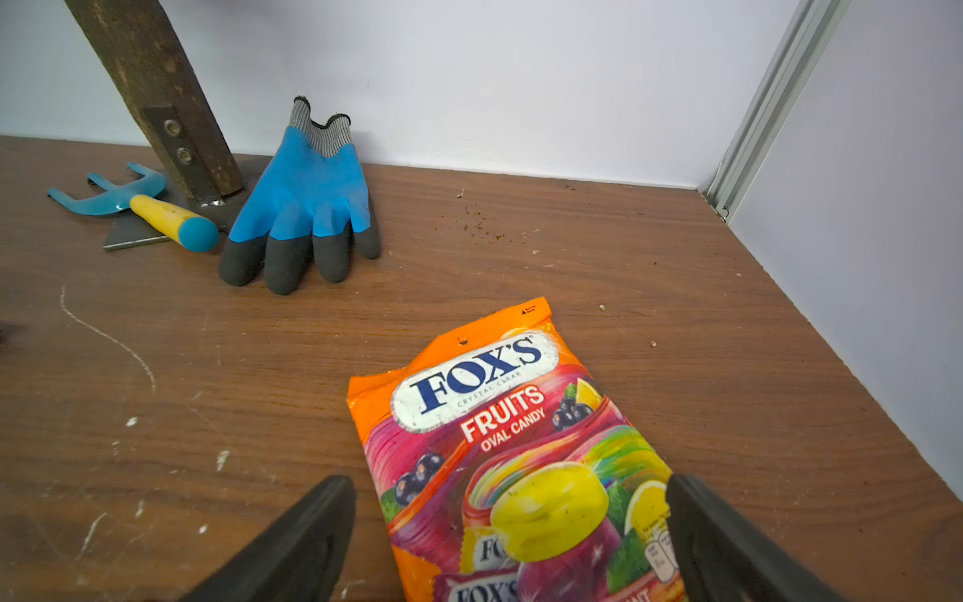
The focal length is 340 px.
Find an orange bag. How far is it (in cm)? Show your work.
Position in the image: (519, 477)
Opposite edges: (385, 517), (643, 438)
Size in pixels = sqrt((643 - 385)^2 + (517 - 438)^2) = 270 px
Physical size ≈ 12.8 cm
Distance from the camera = focal length * physical size / size in pixels = 340 * 12.8 / 270 = 16.1 cm
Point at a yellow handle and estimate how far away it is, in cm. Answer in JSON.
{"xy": [192, 231], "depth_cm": 25.9}
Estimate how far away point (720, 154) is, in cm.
44.7
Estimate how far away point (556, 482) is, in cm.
15.3
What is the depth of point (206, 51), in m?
0.373
